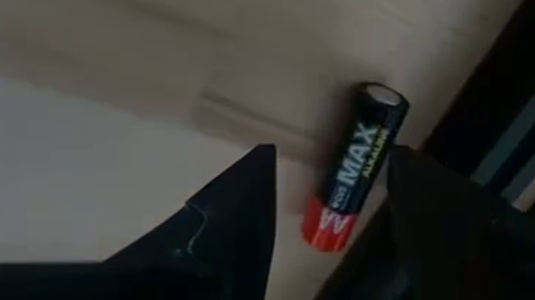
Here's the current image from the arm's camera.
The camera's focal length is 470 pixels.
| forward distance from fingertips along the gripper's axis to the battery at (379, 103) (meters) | 0.016 |
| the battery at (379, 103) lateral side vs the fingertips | right |
